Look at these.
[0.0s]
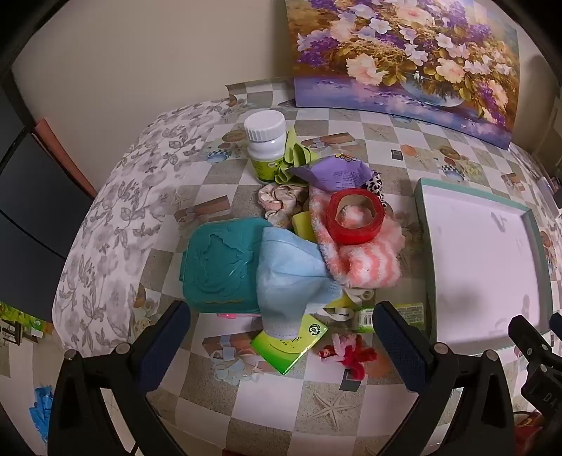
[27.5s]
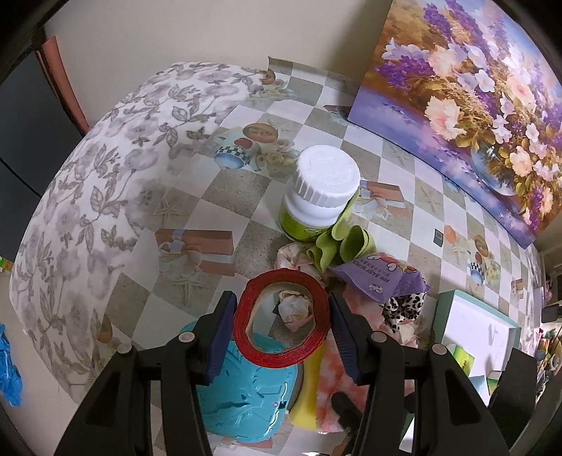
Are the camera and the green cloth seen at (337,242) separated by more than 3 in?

yes

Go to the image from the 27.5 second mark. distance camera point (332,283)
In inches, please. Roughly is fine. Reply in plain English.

The camera is 8 in from point (332,283).

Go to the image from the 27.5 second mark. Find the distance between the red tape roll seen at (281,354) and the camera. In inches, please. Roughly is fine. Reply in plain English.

Approximately 4 in.

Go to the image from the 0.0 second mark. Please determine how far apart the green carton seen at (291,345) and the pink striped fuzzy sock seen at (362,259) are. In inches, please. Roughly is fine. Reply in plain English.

4 in or so.

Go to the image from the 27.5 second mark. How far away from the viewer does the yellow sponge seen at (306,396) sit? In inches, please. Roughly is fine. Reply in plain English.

Depth: 6 in.

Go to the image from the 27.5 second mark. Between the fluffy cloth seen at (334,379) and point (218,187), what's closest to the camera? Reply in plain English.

That's the fluffy cloth seen at (334,379).

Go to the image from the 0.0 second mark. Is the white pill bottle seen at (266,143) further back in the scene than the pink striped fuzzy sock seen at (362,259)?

yes

